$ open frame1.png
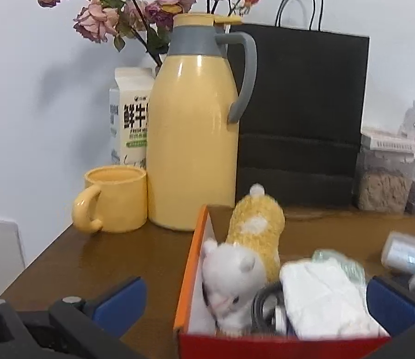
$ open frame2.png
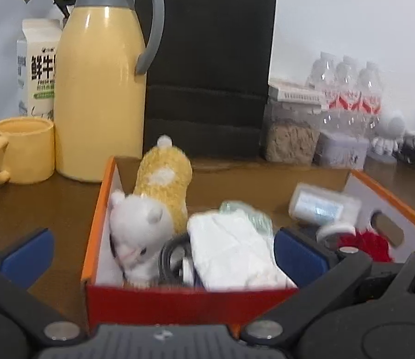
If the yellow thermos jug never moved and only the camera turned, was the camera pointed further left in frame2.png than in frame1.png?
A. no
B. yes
A.
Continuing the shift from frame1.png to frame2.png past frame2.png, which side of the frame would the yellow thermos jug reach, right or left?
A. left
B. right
A.
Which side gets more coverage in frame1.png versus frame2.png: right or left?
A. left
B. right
A.
